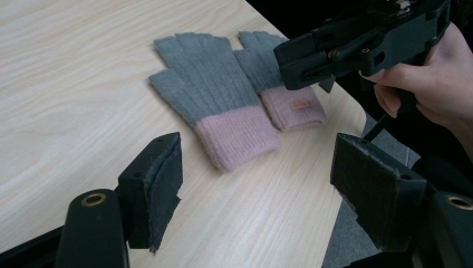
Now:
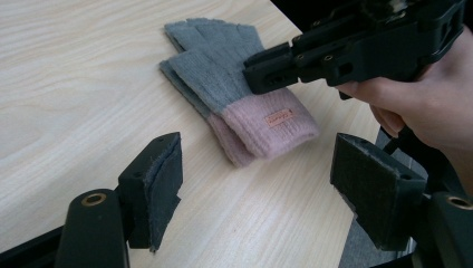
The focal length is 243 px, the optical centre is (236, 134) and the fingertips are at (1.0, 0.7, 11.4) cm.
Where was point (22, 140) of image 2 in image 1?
[21, 164]
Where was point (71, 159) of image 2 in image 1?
[68, 179]
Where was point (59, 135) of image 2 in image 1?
[55, 157]
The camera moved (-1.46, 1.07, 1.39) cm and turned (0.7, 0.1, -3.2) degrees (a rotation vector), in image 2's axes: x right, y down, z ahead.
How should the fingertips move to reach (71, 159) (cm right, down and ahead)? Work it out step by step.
Match in image 1: (68, 179)
Lens distortion: small
Corrected for the turn = (68, 179) rotated by (-0.7, -0.1, 3.2) degrees = (65, 173)
Disparity in y = 173 - 159 = 14 px
Pixels from centre = 173 - 134 = 39 px
Depth = (focal length × move down - pixels from centre × move ahead) / disparity = (243 × 1.07 - 39 × 1.39) / 14 = (260.01 - 54.21) / 14 = 205.8 / 14 = 14.7 cm
Right of the camera = (x - centre x) × depth / focal length = (71 - 236) × 14.7 / 243 = -10.0 cm
Down from the camera = (y - centre y) × depth / focal length = (159 - 134) × 14.7 / 243 = 1.5 cm
From the fingertips = (right, down, depth) - fingertips = (-10.0, 1.5, 14.7) - (1.0, 0.7, 11.4) = (-11.0, 0.8, 3.3) cm
Between the fingers? no
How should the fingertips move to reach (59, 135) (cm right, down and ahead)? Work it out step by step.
Match in image 1: (55, 157)
Lens distortion: small
Corrected for the turn = (55, 157) rotated by (-0.7, -0.1, 3.2) degrees = (53, 150)
Disparity in y = 150 - 135 = 15 px
Pixels from centre = 150 - 134 = 16 px
Depth = (focal length × move down - pixels from centre × move ahead) / disparity = (243 × 1.07 - 16 × 1.39) / 15 = (260.01 - 22.24) / 15 = 237.77 / 15 = 15.9 cm
Right of the camera = (x - centre x) × depth / focal length = (59 - 236) × 15.9 / 243 = -11.6 cm
Down from the camera = (y - centre y) × depth / focal length = (135 - 134) × 15.9 / 243 = 0.1 cm
From the fingertips = (right, down, depth) - fingertips = (-11.6, 0.1, 15.9) - (1.0, 0.7, 11.4) = (-12.6, -0.6, 4.5) cm
Between the fingers? no
